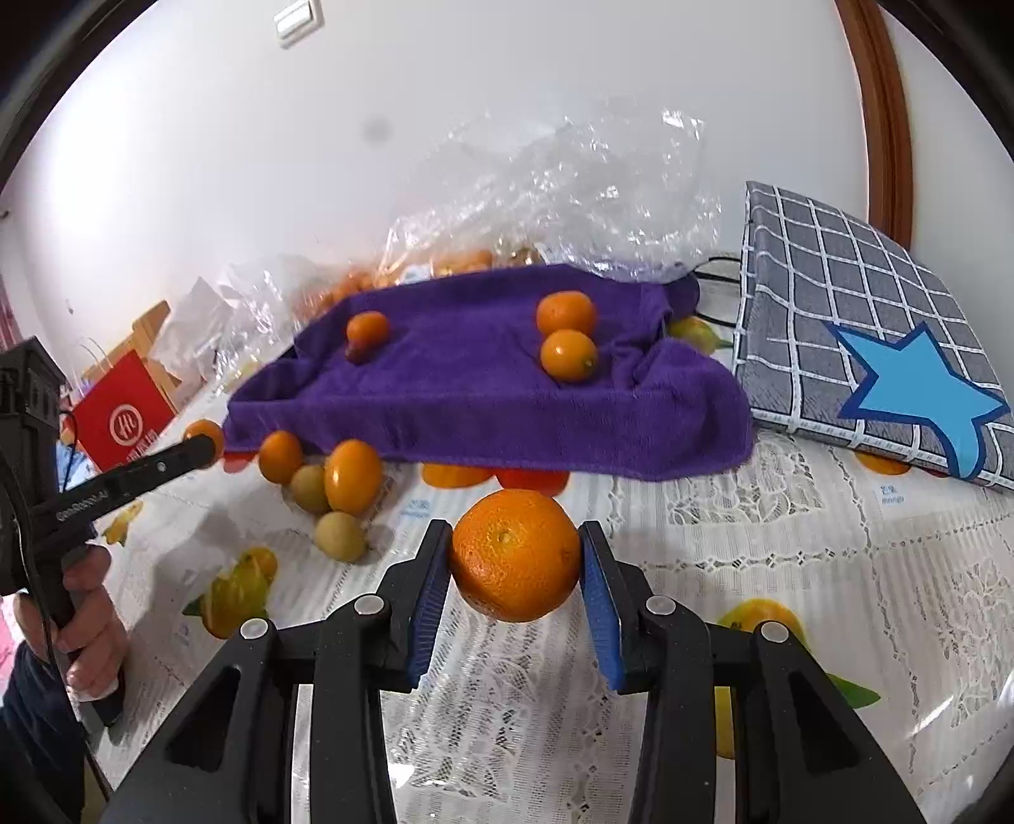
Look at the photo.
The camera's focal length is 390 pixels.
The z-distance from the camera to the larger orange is 97 mm.
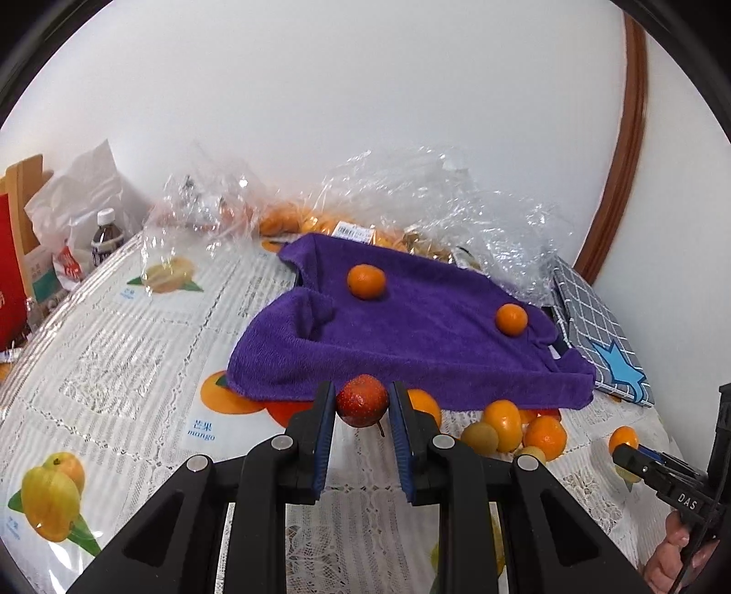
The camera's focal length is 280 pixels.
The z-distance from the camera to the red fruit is 108 mm.
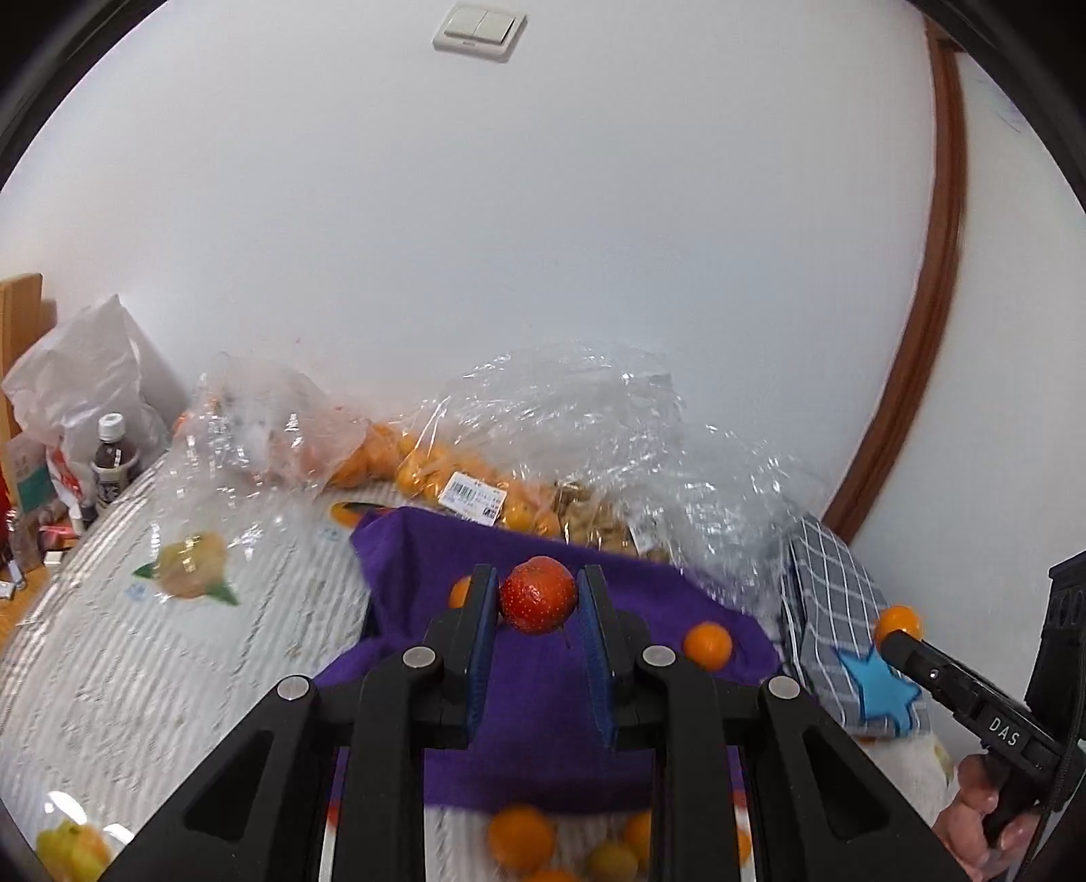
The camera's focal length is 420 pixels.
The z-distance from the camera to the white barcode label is 392 mm.
